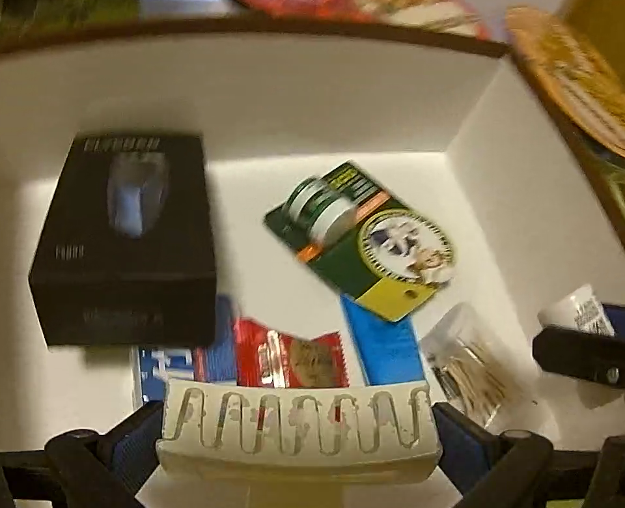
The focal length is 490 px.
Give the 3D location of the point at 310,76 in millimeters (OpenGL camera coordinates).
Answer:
(-1, 108, -283)

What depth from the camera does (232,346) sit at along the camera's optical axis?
0.746ft

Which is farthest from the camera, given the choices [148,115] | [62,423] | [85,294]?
[148,115]

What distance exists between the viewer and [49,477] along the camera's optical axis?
7.8 centimetres

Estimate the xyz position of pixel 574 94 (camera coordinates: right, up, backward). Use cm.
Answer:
(20.9, 13.2, -33.9)

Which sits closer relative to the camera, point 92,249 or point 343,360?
point 92,249

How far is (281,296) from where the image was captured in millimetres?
283

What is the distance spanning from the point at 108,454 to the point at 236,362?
127mm

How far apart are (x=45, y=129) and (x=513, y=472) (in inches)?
11.21

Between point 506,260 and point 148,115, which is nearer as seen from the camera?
point 148,115

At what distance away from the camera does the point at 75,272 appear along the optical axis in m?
0.179

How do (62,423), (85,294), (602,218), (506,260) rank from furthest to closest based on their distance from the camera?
(506,260) → (602,218) → (62,423) → (85,294)

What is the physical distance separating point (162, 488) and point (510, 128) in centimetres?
30.1

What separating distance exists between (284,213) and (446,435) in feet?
0.668

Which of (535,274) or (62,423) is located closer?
(62,423)

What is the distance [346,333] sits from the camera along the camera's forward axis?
0.279 meters

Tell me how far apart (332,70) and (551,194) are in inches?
6.06

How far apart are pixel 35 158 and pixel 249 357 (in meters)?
0.185

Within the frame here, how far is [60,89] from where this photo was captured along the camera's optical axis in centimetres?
23.4

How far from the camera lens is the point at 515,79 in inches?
11.39

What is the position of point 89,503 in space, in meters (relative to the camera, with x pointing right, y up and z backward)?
(-0.036, -0.040, -0.066)

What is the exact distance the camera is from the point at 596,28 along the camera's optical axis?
469 mm

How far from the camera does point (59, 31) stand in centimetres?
20.7
